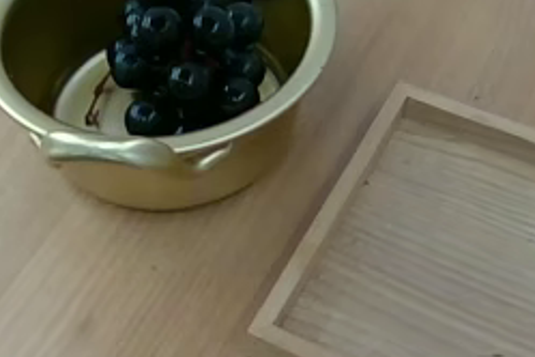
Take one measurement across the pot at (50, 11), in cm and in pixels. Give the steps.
Real size ≈ 14.8 cm
Edges: (6, 109), (334, 23)
Apparent size = √((334 - 6)² + (109 - 23)²) = 339 px
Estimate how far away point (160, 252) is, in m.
0.396
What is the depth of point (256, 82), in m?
0.384
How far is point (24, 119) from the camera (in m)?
0.349
